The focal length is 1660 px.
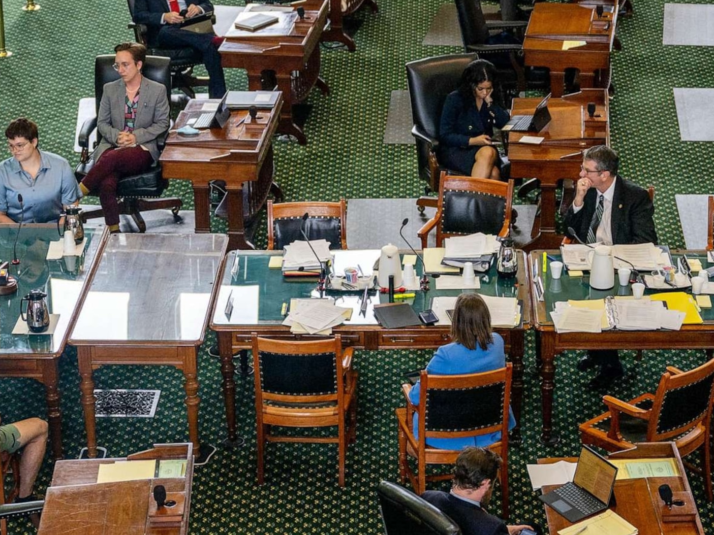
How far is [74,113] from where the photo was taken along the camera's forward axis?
37.3ft

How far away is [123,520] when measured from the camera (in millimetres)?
6192

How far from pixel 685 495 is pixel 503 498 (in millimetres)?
1215

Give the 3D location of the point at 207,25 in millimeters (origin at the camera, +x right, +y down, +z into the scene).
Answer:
(-1011, -1644, 11236)

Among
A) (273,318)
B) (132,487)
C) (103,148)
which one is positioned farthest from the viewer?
(103,148)

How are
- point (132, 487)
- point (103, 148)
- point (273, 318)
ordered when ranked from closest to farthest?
point (132, 487), point (273, 318), point (103, 148)

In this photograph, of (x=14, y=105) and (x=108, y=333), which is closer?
(x=108, y=333)

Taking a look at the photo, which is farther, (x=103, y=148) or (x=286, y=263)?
(x=103, y=148)

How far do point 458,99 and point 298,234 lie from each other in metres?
1.61

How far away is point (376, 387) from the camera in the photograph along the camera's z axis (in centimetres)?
826

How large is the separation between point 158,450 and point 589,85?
5099 mm

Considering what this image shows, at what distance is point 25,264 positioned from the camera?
26.3 ft

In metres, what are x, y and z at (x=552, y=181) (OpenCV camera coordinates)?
(1.09, -0.48, 9.19)

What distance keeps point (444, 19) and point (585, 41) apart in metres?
2.55

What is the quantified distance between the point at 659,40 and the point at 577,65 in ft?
7.41

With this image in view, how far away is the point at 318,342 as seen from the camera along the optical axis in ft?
23.4

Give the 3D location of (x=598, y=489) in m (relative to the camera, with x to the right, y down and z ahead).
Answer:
(0.90, 0.83, 6.18)

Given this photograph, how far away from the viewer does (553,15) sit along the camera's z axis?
10.9 meters

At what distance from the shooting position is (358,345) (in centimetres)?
754

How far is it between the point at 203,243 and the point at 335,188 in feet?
7.15

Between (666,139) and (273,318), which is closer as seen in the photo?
(273,318)

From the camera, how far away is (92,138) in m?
10.4

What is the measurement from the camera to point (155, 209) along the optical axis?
9730 mm
